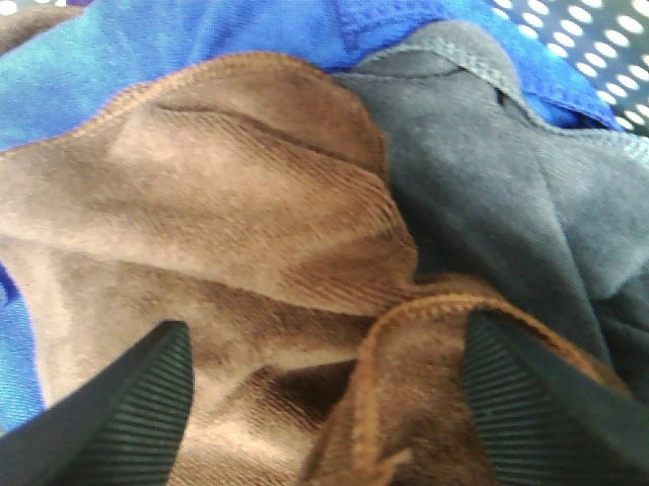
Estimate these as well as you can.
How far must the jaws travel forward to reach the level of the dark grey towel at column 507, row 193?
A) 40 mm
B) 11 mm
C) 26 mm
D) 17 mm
A) 40 mm
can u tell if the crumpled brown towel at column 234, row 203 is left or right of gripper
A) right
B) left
B) left
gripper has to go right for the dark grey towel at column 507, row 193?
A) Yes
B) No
A) Yes
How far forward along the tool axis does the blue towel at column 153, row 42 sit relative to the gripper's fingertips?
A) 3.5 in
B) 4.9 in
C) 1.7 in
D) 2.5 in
A) 3.5 in
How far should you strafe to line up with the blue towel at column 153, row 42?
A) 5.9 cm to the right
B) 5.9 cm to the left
B) 5.9 cm to the left
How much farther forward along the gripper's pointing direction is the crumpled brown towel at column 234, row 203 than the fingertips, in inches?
0.7 in
